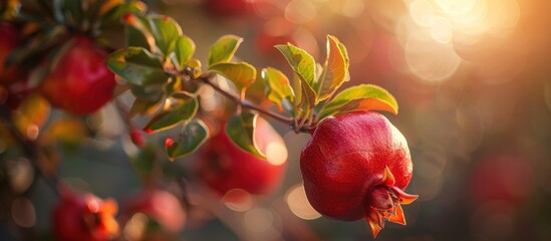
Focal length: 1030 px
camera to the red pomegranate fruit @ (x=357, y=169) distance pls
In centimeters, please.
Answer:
67.4 centimeters
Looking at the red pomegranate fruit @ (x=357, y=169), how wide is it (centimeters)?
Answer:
7.6 centimeters
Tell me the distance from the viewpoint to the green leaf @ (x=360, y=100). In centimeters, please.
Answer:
72.6 centimeters
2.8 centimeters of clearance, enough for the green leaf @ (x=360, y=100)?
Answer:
yes
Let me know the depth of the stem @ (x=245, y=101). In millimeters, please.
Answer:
786 millimeters
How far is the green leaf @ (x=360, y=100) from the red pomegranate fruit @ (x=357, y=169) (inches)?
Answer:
2.8 inches
